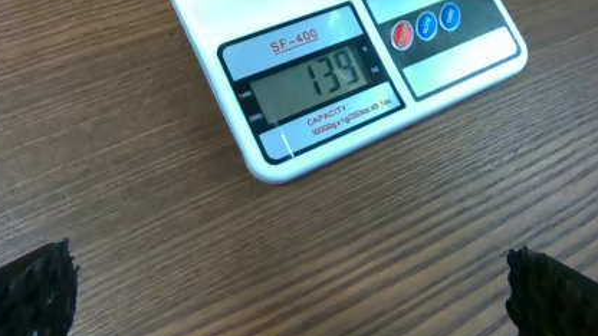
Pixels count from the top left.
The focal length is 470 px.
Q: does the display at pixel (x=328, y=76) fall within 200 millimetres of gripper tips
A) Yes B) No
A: A
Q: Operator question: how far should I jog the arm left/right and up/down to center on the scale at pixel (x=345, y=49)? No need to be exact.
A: right: 19 millimetres, then up: 4 millimetres
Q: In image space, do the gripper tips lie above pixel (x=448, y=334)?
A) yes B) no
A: A
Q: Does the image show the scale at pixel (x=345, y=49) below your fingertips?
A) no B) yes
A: A
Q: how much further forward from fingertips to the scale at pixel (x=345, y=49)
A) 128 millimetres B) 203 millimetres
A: A
